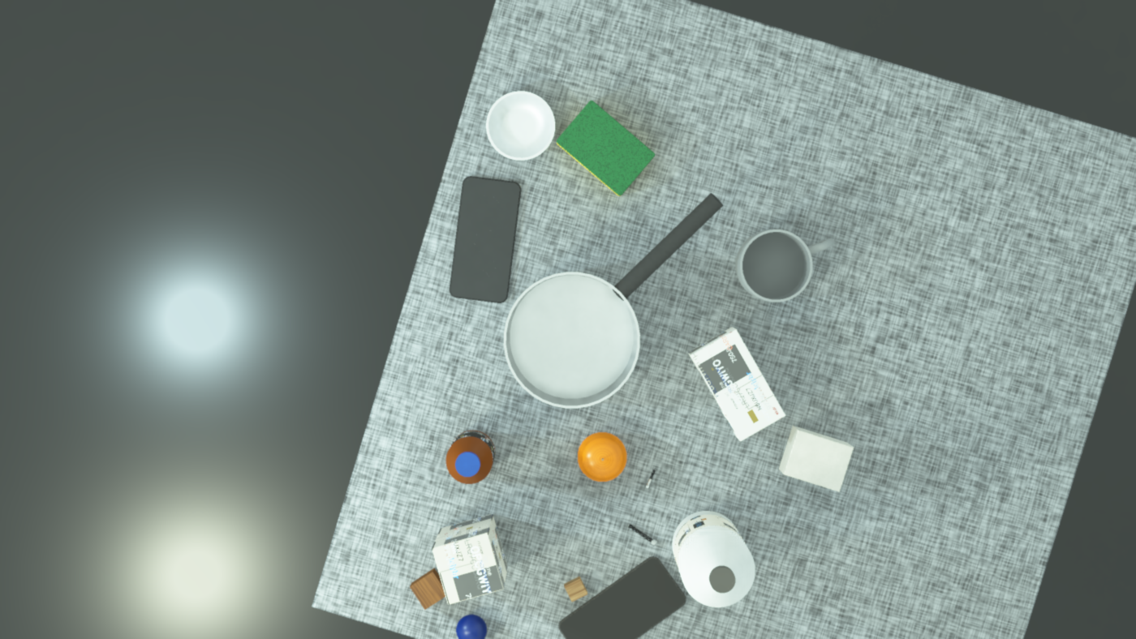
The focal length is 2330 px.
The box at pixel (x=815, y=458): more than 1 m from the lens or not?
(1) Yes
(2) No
1
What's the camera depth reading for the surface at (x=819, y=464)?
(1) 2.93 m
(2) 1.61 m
1
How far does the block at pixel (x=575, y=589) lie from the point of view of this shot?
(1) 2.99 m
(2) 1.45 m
1
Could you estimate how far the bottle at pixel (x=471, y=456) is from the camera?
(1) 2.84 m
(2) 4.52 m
1
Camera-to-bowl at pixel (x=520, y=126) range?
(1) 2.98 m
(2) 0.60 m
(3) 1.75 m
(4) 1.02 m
1
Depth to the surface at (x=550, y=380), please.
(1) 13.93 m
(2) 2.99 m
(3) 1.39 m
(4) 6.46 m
2
